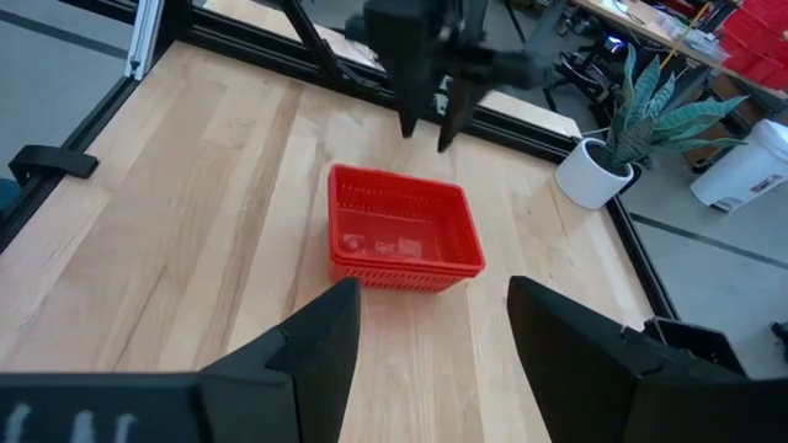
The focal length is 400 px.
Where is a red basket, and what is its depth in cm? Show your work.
Position in the image: (403, 240)
Opposite edges: (399, 288), (410, 177)
Size in the image = √((410 - 399)² + (288 - 177)²) = 112 px
Physical size ≈ 12.4 cm
Depth = focal length · physical size / size in the image = 400 · 12.4 / 112 = 44.3 cm
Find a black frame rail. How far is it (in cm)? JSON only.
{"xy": [308, 62], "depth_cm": 59.9}
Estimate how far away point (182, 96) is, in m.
0.49
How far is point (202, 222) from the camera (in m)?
0.39
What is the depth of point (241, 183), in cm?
43.5
